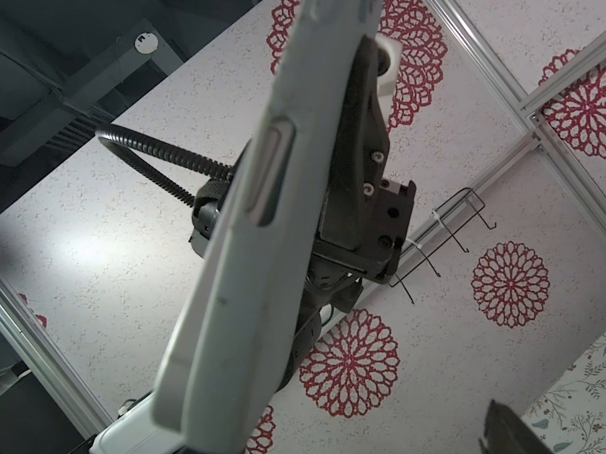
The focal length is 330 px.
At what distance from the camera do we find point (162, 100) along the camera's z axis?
0.756 m

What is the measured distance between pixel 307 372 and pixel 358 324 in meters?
0.136

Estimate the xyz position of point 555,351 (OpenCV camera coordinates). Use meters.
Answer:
(0.531, 0.246, 0.602)

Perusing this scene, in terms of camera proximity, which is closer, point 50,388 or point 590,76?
point 590,76

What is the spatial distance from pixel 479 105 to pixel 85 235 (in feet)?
2.783

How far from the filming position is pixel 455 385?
2.069 feet

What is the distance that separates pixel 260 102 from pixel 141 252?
0.372 m

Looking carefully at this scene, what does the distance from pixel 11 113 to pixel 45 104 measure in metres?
0.177

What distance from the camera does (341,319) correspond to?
26.63 inches

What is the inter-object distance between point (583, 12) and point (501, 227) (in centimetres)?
36.8

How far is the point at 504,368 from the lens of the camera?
0.617 meters

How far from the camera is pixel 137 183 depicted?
0.750 meters

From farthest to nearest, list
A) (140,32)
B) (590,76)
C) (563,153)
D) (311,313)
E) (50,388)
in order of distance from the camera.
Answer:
(140,32), (50,388), (563,153), (590,76), (311,313)

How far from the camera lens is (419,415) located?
638 millimetres

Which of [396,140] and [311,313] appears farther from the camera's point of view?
[396,140]

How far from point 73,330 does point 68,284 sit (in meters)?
0.086

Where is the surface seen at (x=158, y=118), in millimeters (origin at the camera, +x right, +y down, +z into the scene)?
(-283, -207, 754)

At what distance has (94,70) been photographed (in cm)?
252.9

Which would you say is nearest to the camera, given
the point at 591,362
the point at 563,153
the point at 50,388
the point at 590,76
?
the point at 590,76

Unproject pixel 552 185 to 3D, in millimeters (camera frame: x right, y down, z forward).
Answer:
(537, -85, 625)

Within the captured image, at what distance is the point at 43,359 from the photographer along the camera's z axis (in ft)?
2.387

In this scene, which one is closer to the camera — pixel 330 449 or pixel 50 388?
pixel 330 449

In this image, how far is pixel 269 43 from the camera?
73.2 cm
